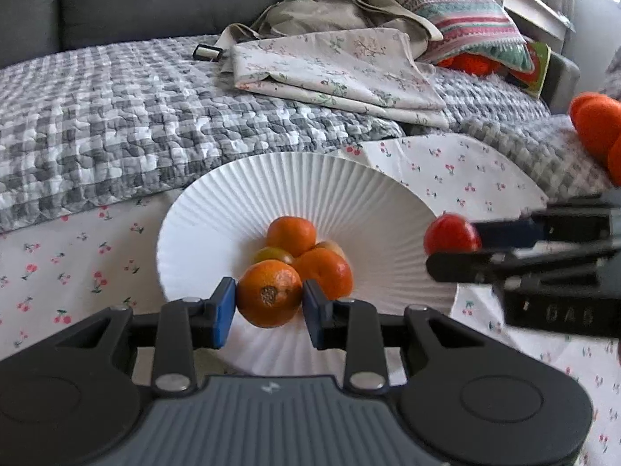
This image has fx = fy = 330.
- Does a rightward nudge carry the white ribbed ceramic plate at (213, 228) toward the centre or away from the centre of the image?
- toward the centre
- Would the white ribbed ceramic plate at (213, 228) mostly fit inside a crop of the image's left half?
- yes
